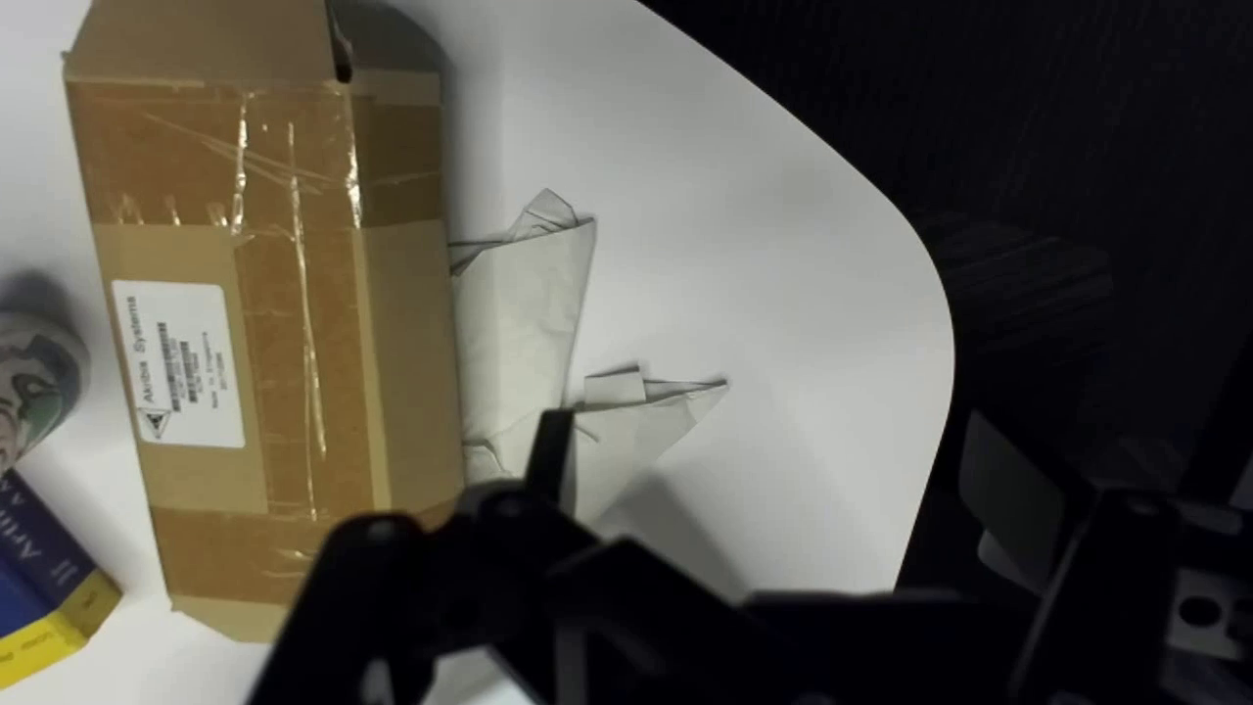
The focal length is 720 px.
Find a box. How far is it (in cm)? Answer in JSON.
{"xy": [255, 106], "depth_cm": 27.3}
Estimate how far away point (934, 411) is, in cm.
41.7
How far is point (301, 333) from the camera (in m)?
0.302
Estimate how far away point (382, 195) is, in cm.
28.9
